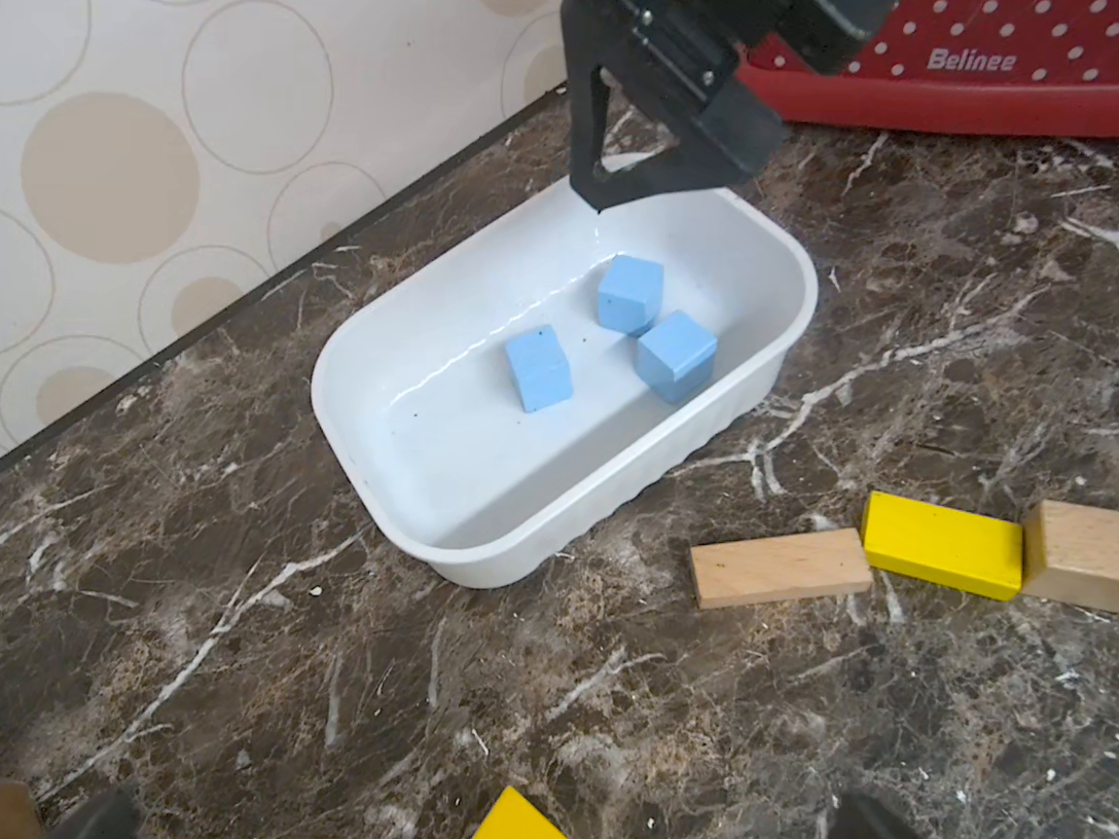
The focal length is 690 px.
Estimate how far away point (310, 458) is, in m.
0.42
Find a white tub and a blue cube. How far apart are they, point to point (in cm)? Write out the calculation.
White tub: pixel (481, 479), depth ≈ 38.6 cm
Blue cube: pixel (673, 351), depth ≈ 36.6 cm
Difference in the image plane ≈ 12.0 cm
Depth difference = 38.6 − 36.6 = 2.0 cm
Straight-line distance = √(difference in the image plane² + depth difference²) = √(12.0² + 2.0²) = 12.2 cm
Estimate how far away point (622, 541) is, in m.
0.35
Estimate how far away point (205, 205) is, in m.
0.49
